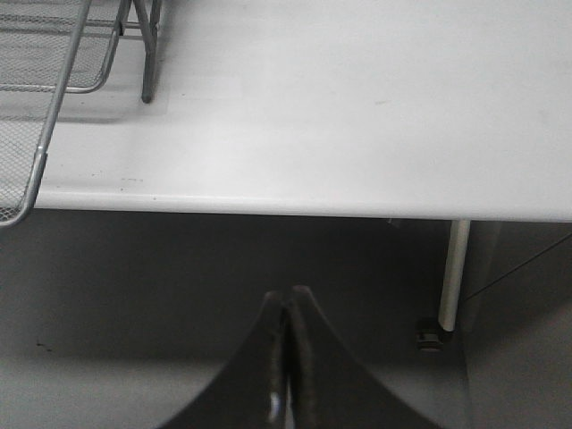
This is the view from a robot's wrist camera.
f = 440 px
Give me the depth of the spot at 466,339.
935 mm

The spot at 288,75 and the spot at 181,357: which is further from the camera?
the spot at 181,357

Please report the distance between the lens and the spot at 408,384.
973 mm

